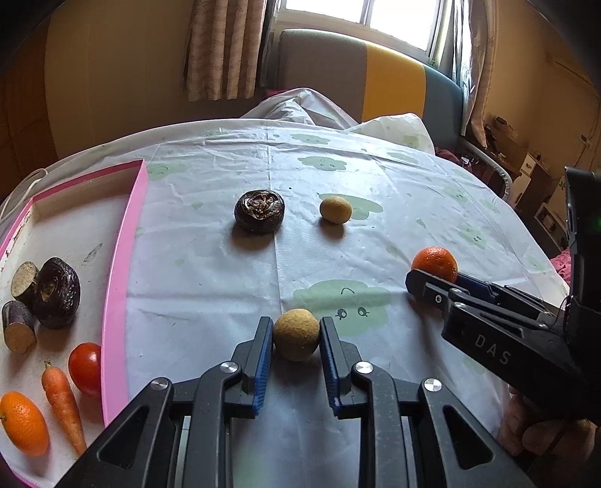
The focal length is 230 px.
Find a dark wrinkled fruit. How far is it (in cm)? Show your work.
Location: (259, 211)
Opposite edges: (233, 212), (284, 212)
Apparent span = 284 - 233 = 51 px
True span ≈ 4.0 cm
Distance = focal length × true span / apparent span = 230 × 4.0 / 51 = 18.0 cm
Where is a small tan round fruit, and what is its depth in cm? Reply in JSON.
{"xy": [296, 334], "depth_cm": 10.8}
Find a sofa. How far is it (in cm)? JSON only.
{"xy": [357, 71], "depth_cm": 74.9}
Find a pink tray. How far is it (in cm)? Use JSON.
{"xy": [124, 263], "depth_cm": 12.6}
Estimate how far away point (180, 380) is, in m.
0.10
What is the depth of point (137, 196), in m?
0.17
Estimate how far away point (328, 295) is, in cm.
15.2
